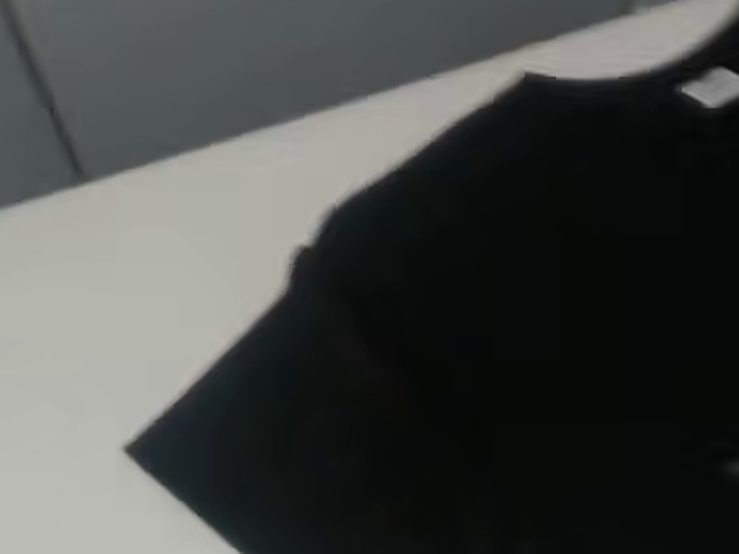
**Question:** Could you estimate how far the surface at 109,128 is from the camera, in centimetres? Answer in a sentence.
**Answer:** From the viewpoint of this photo, the surface at 109,128 is 80.4 cm away.

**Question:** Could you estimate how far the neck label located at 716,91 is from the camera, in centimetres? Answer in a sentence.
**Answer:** From the viewpoint of this photo, the neck label located at 716,91 is 60.6 cm away.

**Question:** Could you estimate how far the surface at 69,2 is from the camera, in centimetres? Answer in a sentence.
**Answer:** From the viewpoint of this photo, the surface at 69,2 is 72.0 cm away.

